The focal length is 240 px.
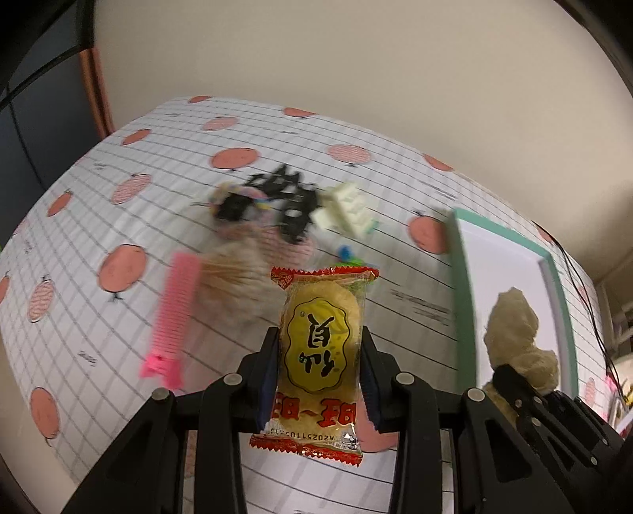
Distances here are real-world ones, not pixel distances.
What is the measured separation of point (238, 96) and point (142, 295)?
544mm

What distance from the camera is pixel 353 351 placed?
10.0cm

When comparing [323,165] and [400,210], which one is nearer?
[400,210]

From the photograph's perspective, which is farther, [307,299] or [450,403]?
[307,299]

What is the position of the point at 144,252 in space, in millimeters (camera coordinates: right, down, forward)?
(-182, -20, 212)

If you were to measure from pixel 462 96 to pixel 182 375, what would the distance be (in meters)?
0.575

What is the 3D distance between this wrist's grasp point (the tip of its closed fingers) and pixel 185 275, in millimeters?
104

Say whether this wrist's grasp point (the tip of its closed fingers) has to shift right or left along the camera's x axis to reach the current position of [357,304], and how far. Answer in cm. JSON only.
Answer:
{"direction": "right", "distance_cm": 2.0}

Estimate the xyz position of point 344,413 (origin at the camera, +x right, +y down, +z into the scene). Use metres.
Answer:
(0.013, 0.061, 0.091)

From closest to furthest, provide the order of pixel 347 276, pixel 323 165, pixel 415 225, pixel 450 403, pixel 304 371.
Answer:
1. pixel 450 403
2. pixel 304 371
3. pixel 347 276
4. pixel 415 225
5. pixel 323 165

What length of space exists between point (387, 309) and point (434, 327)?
2.01 inches

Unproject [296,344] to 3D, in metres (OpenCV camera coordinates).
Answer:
(-0.008, 0.031, 0.101)

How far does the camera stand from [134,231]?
0.225 m

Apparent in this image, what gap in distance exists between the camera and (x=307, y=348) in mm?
100

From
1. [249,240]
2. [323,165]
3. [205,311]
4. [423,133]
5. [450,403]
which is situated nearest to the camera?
[450,403]

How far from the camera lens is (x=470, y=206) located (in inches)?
12.65

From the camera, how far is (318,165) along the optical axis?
0.316 metres

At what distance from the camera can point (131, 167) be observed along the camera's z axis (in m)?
0.290

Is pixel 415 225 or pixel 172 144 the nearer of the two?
pixel 415 225

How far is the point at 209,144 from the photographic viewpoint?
327 mm

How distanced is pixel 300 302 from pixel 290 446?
2.63 inches

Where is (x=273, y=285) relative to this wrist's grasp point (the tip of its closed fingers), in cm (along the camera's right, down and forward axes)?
(-3.1, -2.4, 5.3)

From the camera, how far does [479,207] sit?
1.071 ft

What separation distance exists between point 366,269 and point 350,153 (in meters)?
0.292

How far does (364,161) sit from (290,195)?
0.157 metres

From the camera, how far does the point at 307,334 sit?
0.102 metres

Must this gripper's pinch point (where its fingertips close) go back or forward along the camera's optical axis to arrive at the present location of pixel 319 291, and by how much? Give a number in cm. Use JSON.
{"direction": "back", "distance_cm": 2.0}
